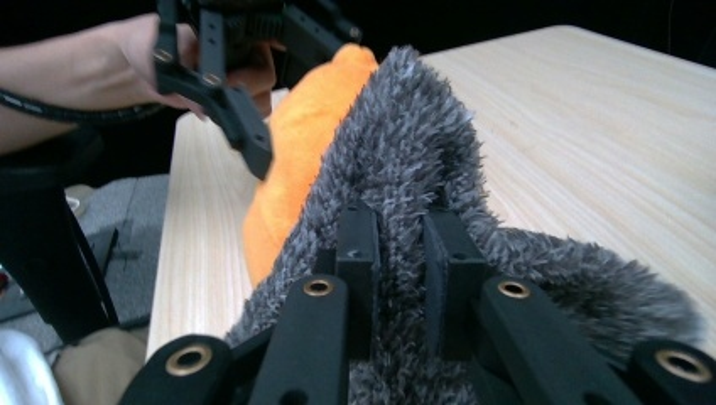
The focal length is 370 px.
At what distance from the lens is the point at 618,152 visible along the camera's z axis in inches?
12.46

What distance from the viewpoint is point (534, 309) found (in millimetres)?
61

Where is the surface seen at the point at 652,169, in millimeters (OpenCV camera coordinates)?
(239, -28, 294)

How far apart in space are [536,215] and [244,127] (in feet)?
0.713

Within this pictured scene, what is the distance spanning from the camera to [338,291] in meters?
0.065

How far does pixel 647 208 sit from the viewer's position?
263mm

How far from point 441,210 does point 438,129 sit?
0.82 inches

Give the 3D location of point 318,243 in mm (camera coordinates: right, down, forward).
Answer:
(-10, 10, 93)

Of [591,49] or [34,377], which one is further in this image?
[591,49]

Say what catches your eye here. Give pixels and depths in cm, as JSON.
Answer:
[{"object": "grey fur", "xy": [406, 169], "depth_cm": 8.9}]

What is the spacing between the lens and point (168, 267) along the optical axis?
0.272m

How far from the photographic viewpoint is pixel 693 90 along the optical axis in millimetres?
381

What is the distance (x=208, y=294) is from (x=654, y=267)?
0.287 meters

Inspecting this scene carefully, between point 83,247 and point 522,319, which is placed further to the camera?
point 83,247

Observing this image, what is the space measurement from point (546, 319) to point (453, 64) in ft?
1.656

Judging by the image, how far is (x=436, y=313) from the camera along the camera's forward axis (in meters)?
0.077

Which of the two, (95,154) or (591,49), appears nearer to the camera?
(95,154)

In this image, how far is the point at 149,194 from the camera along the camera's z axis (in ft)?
5.037
